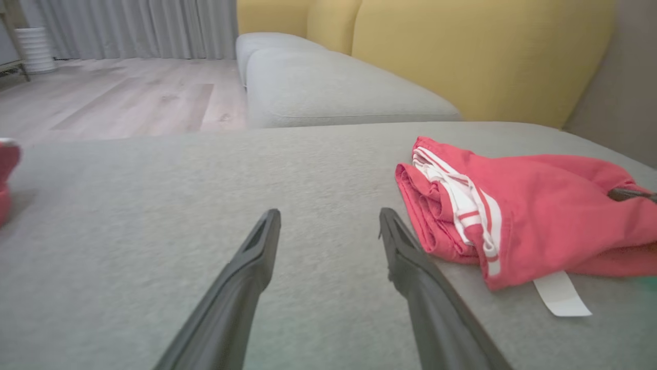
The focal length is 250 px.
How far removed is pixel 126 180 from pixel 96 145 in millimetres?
124

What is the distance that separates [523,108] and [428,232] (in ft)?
2.27

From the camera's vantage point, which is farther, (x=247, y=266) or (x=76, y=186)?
(x=76, y=186)

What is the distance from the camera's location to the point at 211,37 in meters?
2.93

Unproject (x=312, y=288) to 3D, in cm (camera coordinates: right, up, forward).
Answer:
(-1.1, -5.6, 15.3)

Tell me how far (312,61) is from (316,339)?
1.01 metres

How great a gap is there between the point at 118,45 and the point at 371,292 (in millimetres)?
3977

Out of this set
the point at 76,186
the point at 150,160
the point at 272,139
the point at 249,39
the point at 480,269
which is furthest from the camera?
the point at 249,39

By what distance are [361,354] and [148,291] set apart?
0.414 feet

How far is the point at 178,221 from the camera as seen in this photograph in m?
0.19

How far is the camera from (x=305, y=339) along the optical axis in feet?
0.43

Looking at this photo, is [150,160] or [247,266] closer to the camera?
[247,266]

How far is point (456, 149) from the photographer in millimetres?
255

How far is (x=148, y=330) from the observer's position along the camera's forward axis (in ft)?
0.42

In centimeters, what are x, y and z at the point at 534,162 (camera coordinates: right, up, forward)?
(20.1, 3.4, 24.1)

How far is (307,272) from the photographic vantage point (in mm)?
161

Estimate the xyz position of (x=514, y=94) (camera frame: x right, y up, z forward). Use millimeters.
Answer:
(483, 267, 639)

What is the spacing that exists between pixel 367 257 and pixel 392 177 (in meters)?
0.11

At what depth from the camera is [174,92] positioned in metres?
1.78

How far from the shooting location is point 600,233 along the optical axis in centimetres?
16.2

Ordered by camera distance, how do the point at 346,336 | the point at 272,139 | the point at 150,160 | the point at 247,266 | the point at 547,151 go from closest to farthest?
the point at 247,266, the point at 346,336, the point at 150,160, the point at 272,139, the point at 547,151

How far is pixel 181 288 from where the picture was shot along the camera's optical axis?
147mm

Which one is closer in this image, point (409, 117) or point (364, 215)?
point (364, 215)
